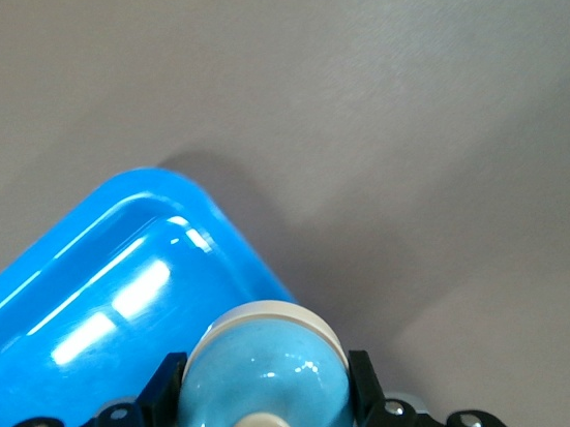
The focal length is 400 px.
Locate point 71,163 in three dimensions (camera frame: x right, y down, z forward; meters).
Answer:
(-0.116, -0.027, 0.219)

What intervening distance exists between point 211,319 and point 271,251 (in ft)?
0.163

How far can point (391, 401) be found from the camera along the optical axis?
0.112 meters

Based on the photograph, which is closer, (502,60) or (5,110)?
(502,60)

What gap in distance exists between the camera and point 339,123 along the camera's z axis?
20.6 centimetres

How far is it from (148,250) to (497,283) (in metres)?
0.185

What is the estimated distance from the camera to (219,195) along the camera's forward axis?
21.4 cm

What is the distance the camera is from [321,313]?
0.216m

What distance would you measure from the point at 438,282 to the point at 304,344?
11.2 centimetres

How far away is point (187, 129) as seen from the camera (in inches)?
8.36

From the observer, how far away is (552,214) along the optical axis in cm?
20.0

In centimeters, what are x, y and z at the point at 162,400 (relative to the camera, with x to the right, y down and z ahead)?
(-3.8, 5.9, 12.5)

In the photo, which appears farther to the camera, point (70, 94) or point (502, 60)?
point (70, 94)

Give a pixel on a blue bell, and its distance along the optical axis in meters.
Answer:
(266, 385), 0.116 meters

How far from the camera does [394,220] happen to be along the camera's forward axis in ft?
0.682

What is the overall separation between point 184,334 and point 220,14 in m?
0.169

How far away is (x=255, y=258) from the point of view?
18.4 centimetres

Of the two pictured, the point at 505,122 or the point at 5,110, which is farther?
the point at 5,110
